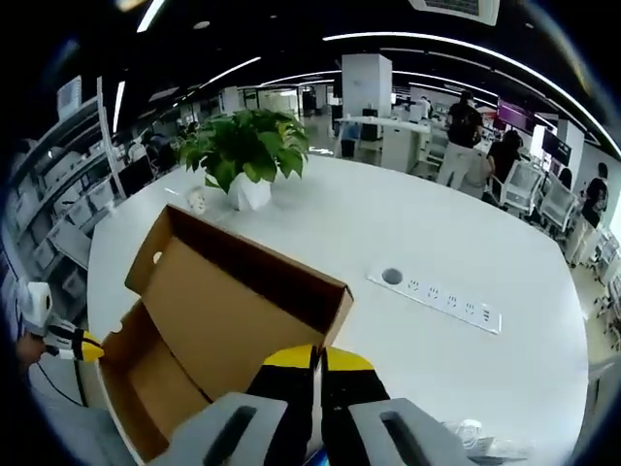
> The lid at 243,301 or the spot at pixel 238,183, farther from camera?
The spot at pixel 238,183
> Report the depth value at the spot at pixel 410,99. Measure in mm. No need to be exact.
Approx. 4381 mm
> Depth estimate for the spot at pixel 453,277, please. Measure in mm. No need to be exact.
Approx. 360 mm
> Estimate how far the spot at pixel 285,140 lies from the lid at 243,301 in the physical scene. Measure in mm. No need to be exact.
Approx. 436 mm
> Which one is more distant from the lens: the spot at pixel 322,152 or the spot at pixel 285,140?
The spot at pixel 322,152
